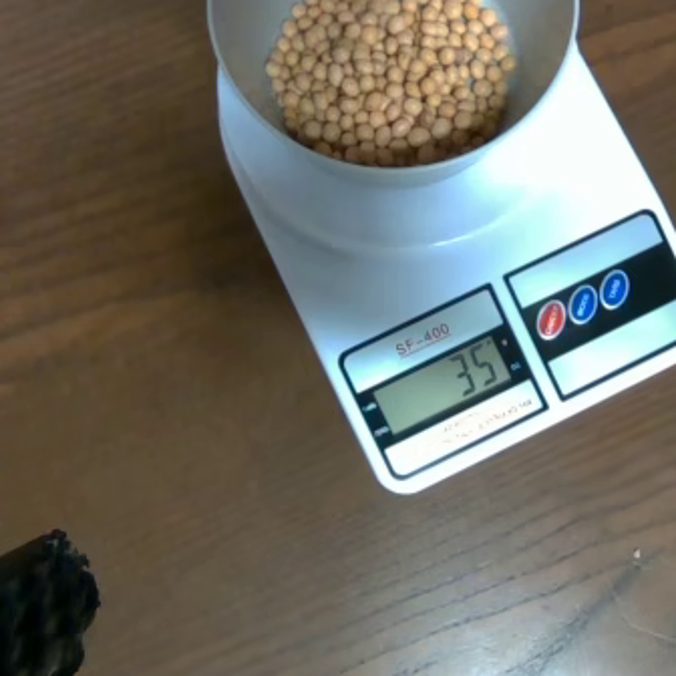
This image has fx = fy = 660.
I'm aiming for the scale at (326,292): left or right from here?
left
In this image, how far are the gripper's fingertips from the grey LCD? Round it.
0.17 metres
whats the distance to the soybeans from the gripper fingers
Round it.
0.19 metres
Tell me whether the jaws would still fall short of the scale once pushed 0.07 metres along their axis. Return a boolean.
true
